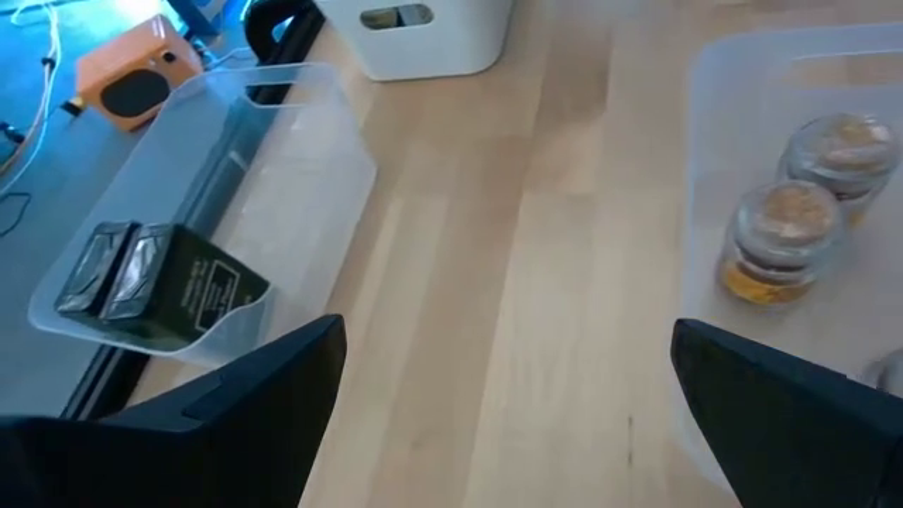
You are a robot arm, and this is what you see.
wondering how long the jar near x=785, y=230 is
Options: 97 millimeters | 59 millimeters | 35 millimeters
59 millimeters
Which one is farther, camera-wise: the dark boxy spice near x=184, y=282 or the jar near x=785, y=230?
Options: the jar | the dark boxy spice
the dark boxy spice
